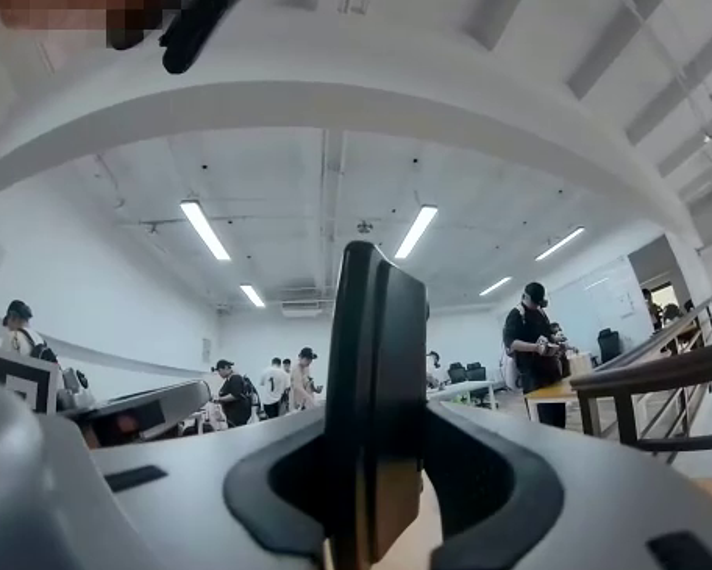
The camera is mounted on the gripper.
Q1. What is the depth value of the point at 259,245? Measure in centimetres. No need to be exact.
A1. 413

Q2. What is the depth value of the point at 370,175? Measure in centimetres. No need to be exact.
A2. 313

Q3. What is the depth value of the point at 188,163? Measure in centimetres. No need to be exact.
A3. 242

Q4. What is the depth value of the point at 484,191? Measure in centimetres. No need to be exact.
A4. 339

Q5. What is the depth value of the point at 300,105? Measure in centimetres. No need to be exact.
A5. 84

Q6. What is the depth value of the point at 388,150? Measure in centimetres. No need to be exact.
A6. 274

